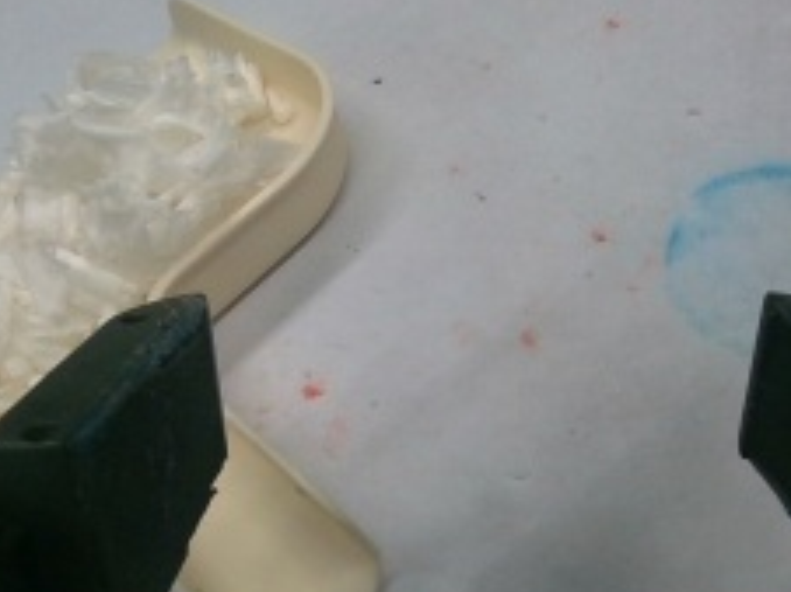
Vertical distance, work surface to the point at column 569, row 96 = 0 mm.
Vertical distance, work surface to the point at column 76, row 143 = 32 mm.
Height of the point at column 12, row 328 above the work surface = 15 mm.
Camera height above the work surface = 125 mm.
